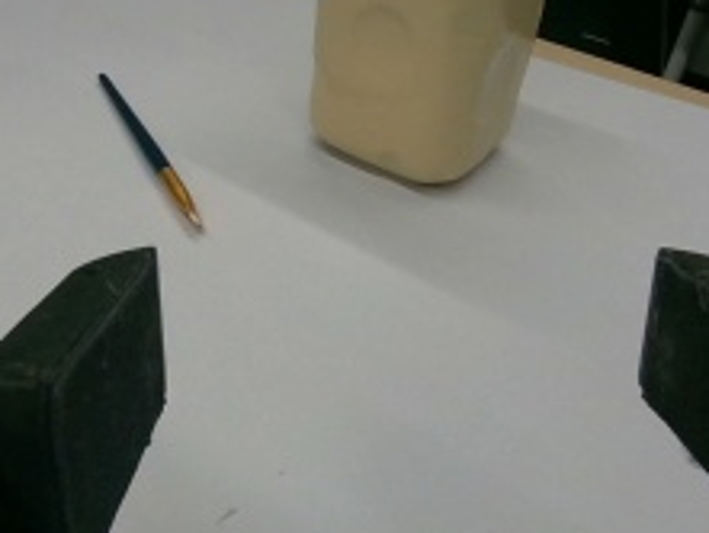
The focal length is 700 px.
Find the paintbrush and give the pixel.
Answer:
(149,152)

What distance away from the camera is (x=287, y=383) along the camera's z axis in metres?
0.218

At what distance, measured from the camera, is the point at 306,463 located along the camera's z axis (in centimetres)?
19.5

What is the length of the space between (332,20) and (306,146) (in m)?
0.065

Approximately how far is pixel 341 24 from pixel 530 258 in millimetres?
124

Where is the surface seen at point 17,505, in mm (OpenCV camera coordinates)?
(-32, 23, 66)

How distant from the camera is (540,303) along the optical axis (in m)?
0.262

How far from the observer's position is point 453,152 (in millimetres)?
300

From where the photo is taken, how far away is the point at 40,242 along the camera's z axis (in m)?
0.257

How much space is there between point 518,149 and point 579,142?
0.039m

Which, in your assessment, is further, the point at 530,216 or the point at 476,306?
the point at 530,216

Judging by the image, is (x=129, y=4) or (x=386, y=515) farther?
(x=129, y=4)

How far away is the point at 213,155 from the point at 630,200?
0.196 m

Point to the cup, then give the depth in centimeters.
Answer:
(431, 24), 26.5 centimeters

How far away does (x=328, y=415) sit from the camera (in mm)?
210

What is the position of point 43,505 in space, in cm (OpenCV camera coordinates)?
(-3.0, 2.3, 6.6)

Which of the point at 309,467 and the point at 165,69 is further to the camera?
the point at 165,69

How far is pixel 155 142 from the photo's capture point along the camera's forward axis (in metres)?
0.313

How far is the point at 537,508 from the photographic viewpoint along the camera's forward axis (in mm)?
193
